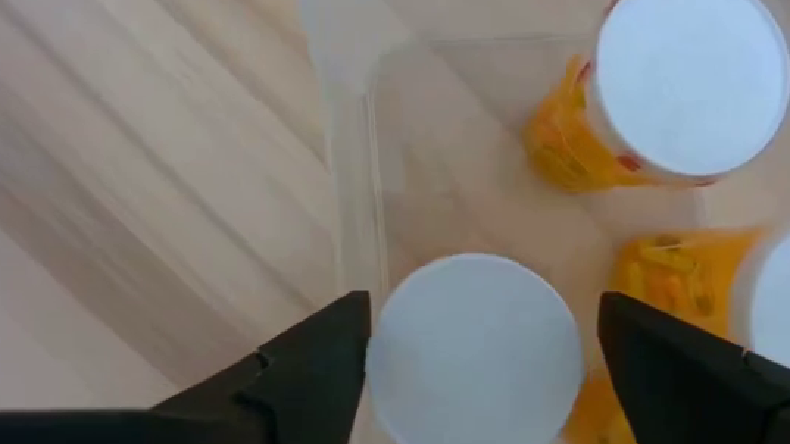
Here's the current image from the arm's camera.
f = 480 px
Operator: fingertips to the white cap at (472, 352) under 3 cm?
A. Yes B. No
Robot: A
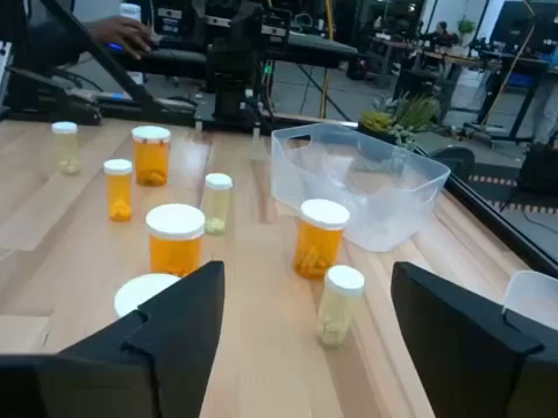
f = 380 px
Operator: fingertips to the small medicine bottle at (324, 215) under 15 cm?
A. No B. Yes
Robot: A
